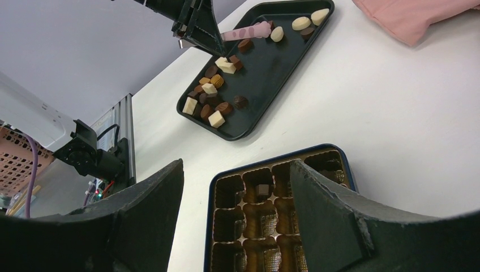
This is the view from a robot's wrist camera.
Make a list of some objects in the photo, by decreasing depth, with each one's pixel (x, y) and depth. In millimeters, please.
1. brown chocolate: [213, 69], 573 mm
2. brown chocolate: [245, 45], 560 mm
3. white chocolate: [208, 88], 528 mm
4. white chocolate: [190, 105], 525 mm
5. white chocolate: [277, 34], 509 mm
6. brown chocolate: [214, 100], 508 mm
7. brown chocolate: [206, 111], 507 mm
8. black tray: [268, 66], 500 mm
9. white chocolate: [300, 23], 492 mm
10. brown chocolate: [225, 108], 481 mm
11. white chocolate: [216, 119], 474 mm
12. white chocolate: [317, 17], 470 mm
13. brown chocolate: [240, 102], 470 mm
14. brown chocolate: [306, 33], 470 mm

